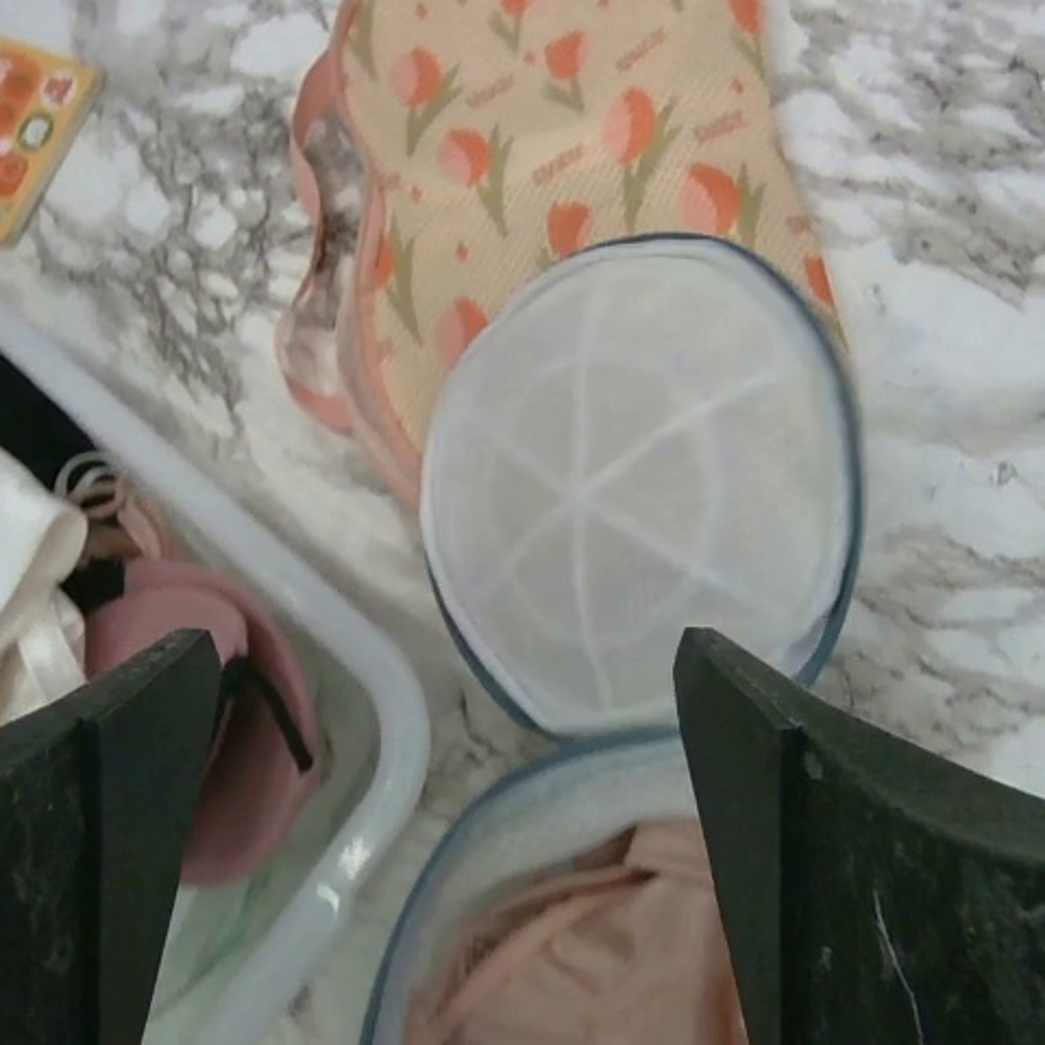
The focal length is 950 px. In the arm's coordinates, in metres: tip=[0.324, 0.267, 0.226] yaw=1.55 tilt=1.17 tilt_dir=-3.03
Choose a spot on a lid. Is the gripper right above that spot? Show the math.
Lid: at (641, 480)
Spot straight below the gripper: (600, 712)
Error right in the picture ~ 0.019 m
Error up in the picture ~ 0.063 m
Picture right, in the arm's axes = (cos(yaw), sin(yaw)) = (cos(1.55), sin(1.55)) = (0.021, 1.000)
Picture up, in the arm's axes = (-sin(yaw), cos(yaw)) = (-1.000, 0.021)
Move = error right * picture right + error up * picture up = 0.019 * (0.021, 1.000) + 0.063 * (-1.000, 0.021) = (-0.063, 0.020) m
New position = tip + move = (0.324, 0.267) + (-0.063, 0.020) = (0.261, 0.287) m
Length of the move = sqrt((-0.063)**2 + 0.020**2) = 0.066 m
Lined up (within 0.02 m)? 0.066 >= 0.02, so no
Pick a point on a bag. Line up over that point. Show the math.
Bag: at (556, 120)
Spot straight below the gripper: (600, 712)
Error right in the picture ~ -0.012 m
Error up in the picture ~ 0.234 m
Picture right, in the arm's axes = (cos(yaw), sin(yaw)) = (cos(1.55), sin(1.55)) = (0.021, 1.000)
Picture up, in the arm's axes = (-sin(yaw), cos(yaw)) = (-1.000, 0.021)
Move = error right * picture right + error up * picture up = -0.012 * (0.021, 1.000) + 0.234 * (-1.000, 0.021) = (-0.234, -0.007) m
New position = tip + move = (0.324, 0.267) + (-0.234, -0.007) = (0.090, 0.260) m
Length of the move = sqrt((-0.234)**2 + (-0.007)**2) = 0.234 m
Lined up before the move (within 0.02 m)? 0.234 >= 0.02, so no
